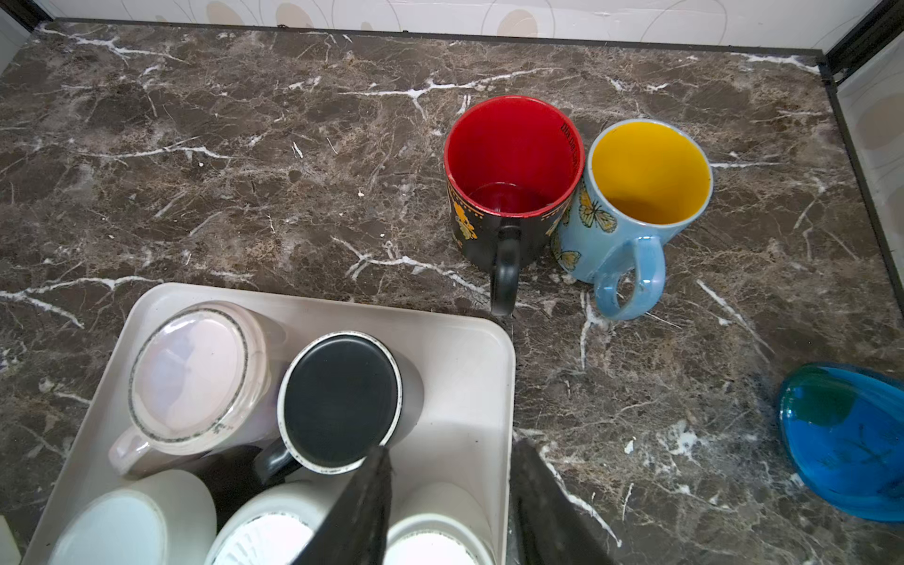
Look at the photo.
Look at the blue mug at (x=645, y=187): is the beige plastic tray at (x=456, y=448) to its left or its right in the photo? left
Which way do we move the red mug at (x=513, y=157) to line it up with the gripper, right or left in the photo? left
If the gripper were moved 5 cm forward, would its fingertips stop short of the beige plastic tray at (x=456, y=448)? yes
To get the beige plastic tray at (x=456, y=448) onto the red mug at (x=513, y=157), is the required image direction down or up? up
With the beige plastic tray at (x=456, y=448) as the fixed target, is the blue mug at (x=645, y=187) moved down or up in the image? down
